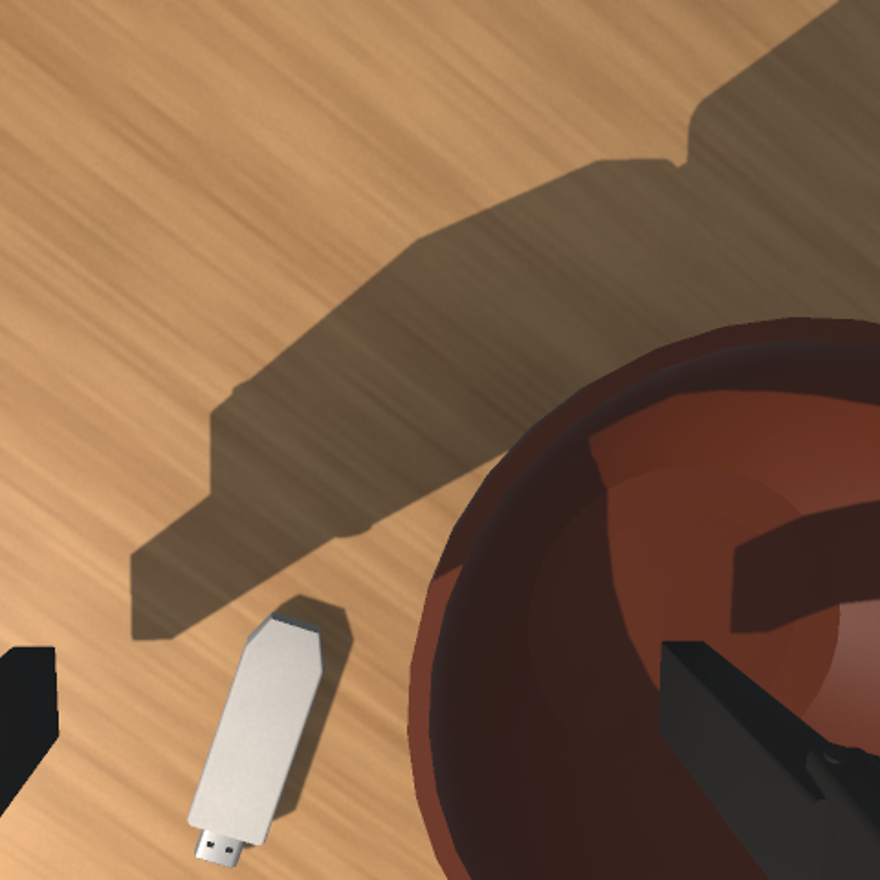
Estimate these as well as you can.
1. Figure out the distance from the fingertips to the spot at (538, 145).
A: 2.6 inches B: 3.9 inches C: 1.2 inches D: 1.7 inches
B
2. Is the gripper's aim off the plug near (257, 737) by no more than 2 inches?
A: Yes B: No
A
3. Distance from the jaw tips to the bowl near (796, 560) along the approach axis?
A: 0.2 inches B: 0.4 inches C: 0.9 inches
C
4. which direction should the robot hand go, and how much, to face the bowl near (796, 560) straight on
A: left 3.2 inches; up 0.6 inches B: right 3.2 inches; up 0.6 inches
B
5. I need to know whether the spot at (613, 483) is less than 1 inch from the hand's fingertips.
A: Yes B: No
B
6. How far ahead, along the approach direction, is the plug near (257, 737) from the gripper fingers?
0.6 inches
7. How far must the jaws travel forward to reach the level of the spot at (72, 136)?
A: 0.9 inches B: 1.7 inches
A
